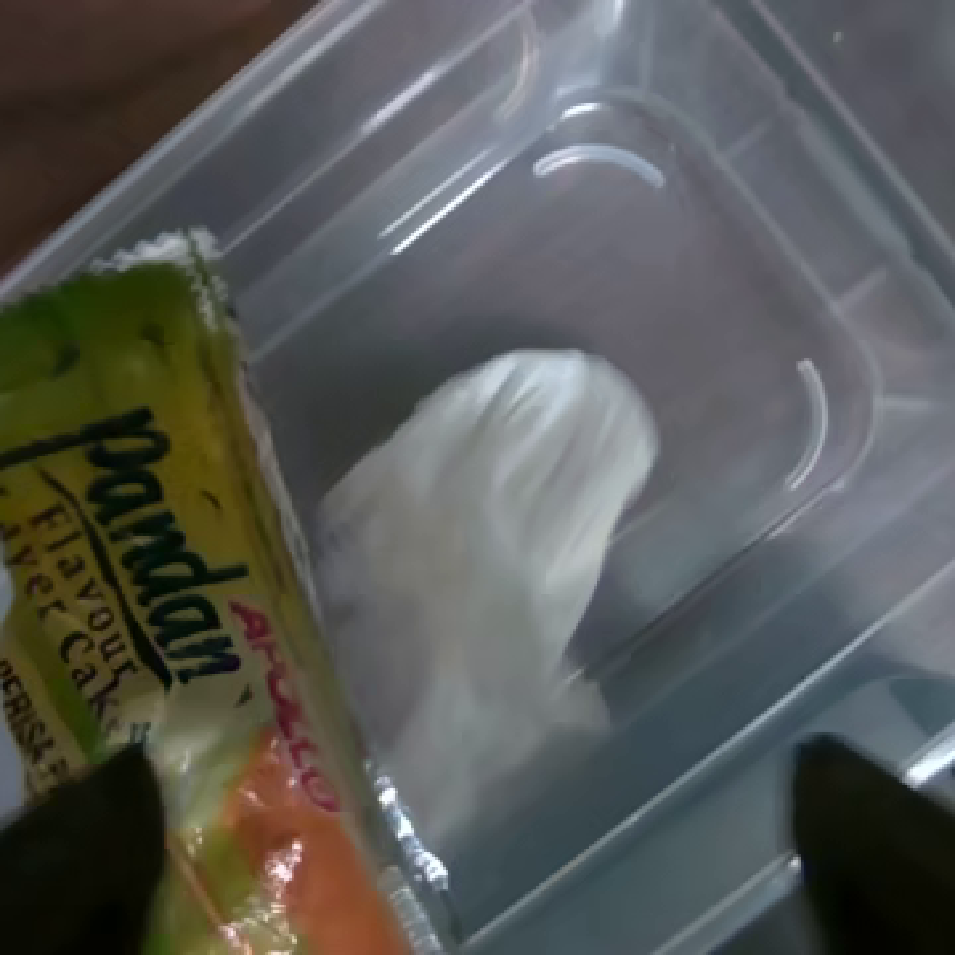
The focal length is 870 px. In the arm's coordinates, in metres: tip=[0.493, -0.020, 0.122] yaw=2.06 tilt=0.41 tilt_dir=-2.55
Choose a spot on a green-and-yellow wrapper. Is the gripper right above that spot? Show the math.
Green-and-yellow wrapper: pixel (157, 651)
Going straight down, the gripper lands at: (484, 598)
Error right in the image ≈ -0.043 m
Error up in the image ≈ 0.008 m (measured in the arm's xy plane; from this camera angle, the point appears below the landing spot)
Image right, in the arm's axes = (cos(yaw), sin(yaw)) = (cos(2.06), sin(2.06)) = (-0.470, 0.883)
Image up, in the arm's axes = (-sin(yaw), cos(yaw)) = (-0.883, -0.470)
Move = error right × image right + error up × image up = -0.043 × (-0.470, 0.883) + 0.008 × (-0.883, -0.470) = (0.013, -0.042) m
Target = tip + move = (0.493, -0.020) + (0.013, -0.042) = (0.506, -0.062) m
Distance to move = √(0.013² + (-0.042)²) = 0.044 m
Lined up (within 0.02 m)? 0.044 ≥ 0.02, so no
